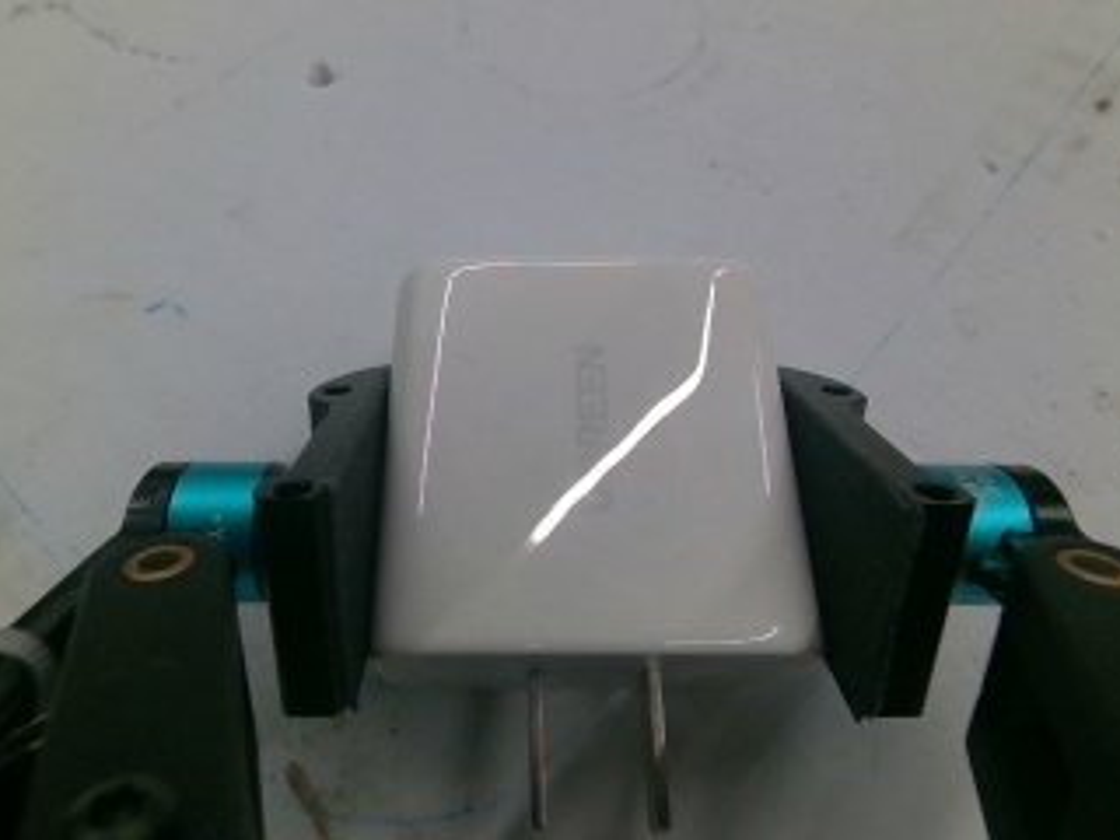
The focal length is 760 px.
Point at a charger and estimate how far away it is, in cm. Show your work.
Pixel: (589, 551)
Edge pixels: (379, 544), (803, 544)
Span in pixels = 803 - 379 = 424 px
Real span: about 4.4 cm
Depth = focal length * real span / span in pixels = 760 * 4.4 / 424 = 7.9 cm
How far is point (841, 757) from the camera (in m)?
0.10
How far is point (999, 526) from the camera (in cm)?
7.3
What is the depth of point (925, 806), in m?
0.09
